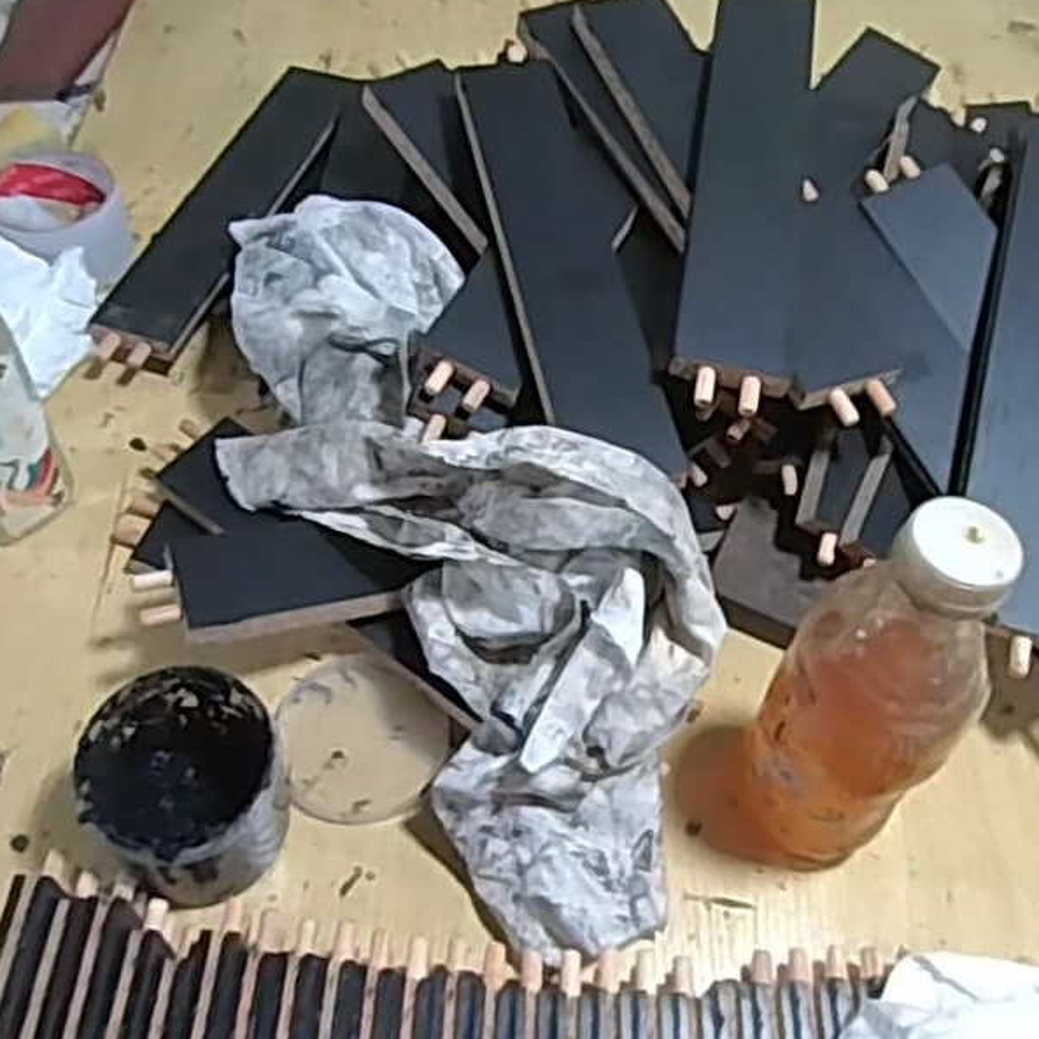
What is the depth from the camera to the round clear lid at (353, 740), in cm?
53.8
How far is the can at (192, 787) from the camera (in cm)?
48.0
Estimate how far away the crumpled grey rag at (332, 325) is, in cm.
62.0
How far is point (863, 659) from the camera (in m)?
0.42
